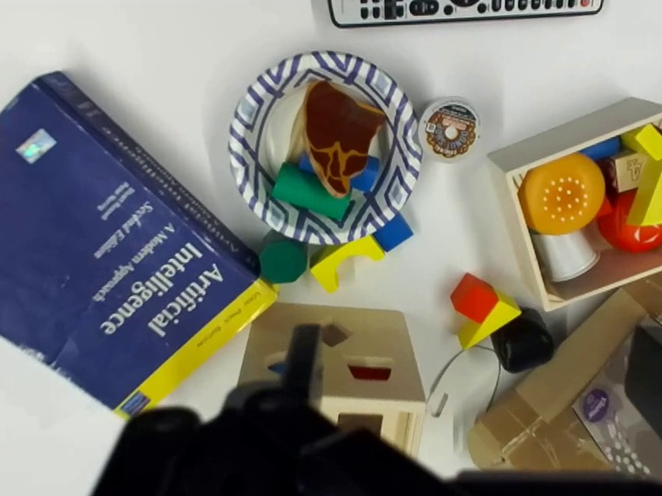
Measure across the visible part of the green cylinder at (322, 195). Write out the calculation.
Actual size ≈ 6.3 cm
Edge pixels: (276, 178), (348, 206)
Size in pixels = √((348 - 276)² + (206 - 178)²) = 77 px
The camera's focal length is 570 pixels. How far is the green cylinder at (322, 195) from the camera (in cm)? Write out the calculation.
Depth = focal length × actual size / size in pixels = 570 × 6.3 / 77 = 46.6 cm
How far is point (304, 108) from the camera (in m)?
0.449
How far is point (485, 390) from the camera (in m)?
0.603
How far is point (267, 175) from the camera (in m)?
0.483
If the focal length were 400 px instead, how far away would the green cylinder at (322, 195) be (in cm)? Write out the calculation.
Depth = focal length × actual size / size in pixels = 400 × 6.3 / 77 = 32.7 cm
